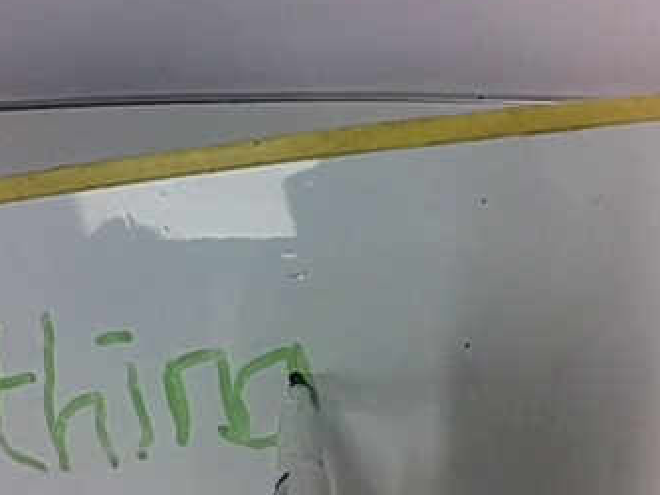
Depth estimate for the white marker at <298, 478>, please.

11.1 cm

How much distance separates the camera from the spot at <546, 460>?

14.5 cm

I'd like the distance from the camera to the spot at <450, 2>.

51.2 cm

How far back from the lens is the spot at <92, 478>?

15.6 cm

